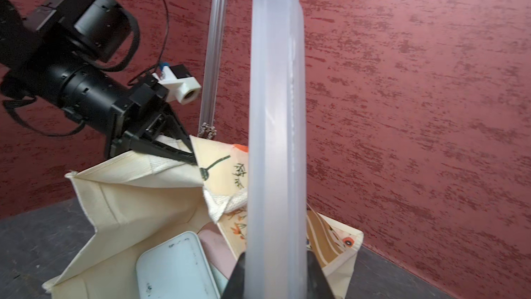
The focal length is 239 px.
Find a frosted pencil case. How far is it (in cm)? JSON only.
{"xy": [276, 109], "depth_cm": 7.8}
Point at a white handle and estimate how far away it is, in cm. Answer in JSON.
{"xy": [230, 202], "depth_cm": 22.2}
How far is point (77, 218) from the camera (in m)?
0.483
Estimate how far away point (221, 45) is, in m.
0.796
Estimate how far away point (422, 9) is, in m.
0.468
